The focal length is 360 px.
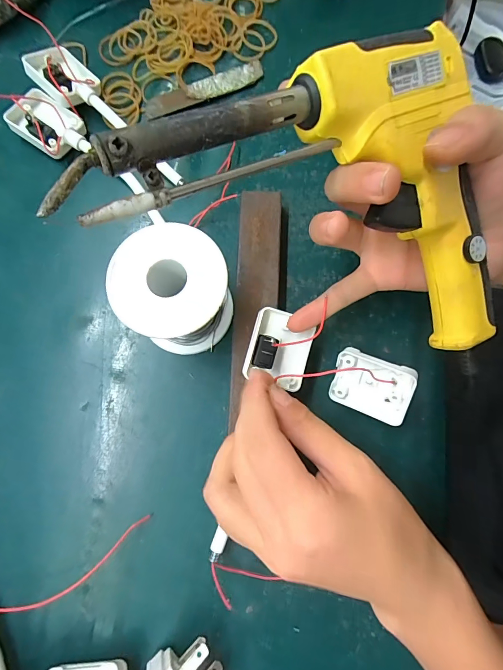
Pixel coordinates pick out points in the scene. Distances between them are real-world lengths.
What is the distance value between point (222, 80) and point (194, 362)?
0.753ft

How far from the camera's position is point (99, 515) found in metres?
0.231

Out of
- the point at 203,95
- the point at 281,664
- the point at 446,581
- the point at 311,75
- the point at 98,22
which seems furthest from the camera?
the point at 98,22

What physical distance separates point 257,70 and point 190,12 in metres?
0.077

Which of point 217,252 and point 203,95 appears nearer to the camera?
point 217,252

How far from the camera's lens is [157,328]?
0.620 ft

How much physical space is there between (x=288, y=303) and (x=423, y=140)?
129mm

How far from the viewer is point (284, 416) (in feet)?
0.586

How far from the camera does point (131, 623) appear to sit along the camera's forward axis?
0.225m

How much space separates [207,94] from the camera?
0.289 meters

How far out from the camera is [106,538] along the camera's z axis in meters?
0.228

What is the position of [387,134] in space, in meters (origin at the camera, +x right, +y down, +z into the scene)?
(0.057, -0.084, 0.149)

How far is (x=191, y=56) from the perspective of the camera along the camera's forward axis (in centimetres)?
29.4

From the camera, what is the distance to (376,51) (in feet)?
0.465

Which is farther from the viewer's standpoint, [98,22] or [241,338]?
[98,22]

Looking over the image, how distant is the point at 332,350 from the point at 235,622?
18.2cm

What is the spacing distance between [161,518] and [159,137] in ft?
0.713

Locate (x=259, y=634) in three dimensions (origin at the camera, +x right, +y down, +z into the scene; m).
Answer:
(0.005, 0.185, 0.220)

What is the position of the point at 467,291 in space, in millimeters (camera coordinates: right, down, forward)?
(108, -22, 178)

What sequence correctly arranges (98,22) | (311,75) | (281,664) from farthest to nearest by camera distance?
(98,22), (281,664), (311,75)

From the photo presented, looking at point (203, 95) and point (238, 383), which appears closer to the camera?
point (238, 383)

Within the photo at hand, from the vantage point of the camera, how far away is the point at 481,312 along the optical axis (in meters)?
0.182

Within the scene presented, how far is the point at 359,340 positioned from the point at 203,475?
0.463 feet
